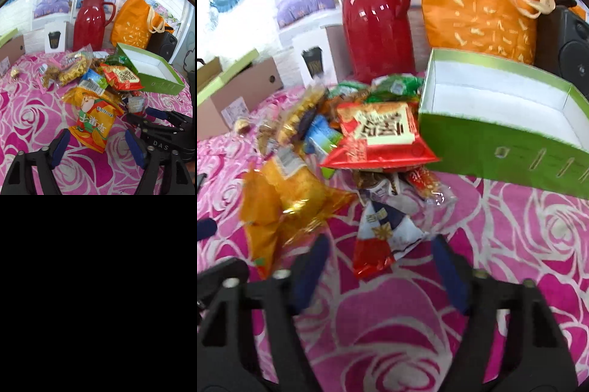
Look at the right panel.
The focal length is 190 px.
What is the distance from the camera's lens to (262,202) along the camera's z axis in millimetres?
105

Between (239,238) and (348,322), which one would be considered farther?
(239,238)

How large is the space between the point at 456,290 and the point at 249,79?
594mm

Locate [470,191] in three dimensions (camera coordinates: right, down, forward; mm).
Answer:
(72, -4, 161)

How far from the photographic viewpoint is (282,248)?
138 millimetres

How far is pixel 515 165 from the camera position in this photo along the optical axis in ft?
0.473

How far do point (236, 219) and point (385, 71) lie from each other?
1.154 ft

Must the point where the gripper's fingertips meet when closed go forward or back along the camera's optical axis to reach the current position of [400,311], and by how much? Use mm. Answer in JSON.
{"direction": "back", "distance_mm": 21}

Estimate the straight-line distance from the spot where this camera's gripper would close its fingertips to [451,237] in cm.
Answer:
5.5

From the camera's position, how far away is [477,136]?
0.134 meters

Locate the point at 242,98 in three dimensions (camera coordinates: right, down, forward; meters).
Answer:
(-0.388, -0.253, 0.311)

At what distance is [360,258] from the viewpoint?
12.2cm

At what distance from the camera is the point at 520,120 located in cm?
21.0

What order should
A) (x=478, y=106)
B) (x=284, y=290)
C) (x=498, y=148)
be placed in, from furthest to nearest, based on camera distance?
(x=478, y=106)
(x=498, y=148)
(x=284, y=290)

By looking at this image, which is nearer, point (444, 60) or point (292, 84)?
point (444, 60)

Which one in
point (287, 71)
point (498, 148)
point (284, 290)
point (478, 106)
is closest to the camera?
point (284, 290)

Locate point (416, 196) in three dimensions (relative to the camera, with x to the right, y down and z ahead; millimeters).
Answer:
(21, 1, 162)

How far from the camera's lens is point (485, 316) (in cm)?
5.1

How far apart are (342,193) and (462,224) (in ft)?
0.346

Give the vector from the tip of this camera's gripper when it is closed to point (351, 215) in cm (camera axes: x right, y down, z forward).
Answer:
(-2.7, -1.6, 2.5)

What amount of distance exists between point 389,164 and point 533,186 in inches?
6.11

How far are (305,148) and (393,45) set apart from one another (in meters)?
0.257

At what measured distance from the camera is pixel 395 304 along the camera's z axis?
11.2 centimetres

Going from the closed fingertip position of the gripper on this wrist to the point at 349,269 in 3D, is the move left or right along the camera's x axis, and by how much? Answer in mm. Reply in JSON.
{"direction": "left", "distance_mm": 23}

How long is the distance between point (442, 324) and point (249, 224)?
146 millimetres

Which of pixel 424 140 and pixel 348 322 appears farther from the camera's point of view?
pixel 424 140

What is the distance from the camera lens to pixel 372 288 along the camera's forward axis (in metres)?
0.120
